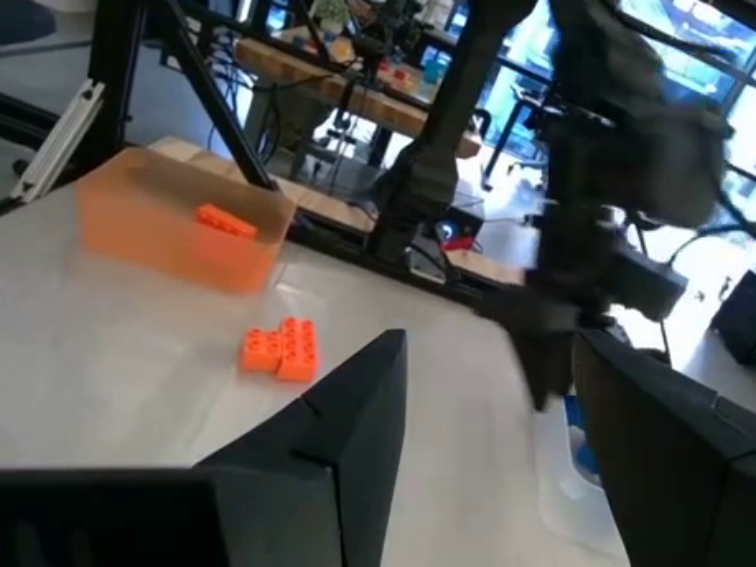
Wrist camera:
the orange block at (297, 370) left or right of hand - left
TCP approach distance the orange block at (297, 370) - 30 centimetres
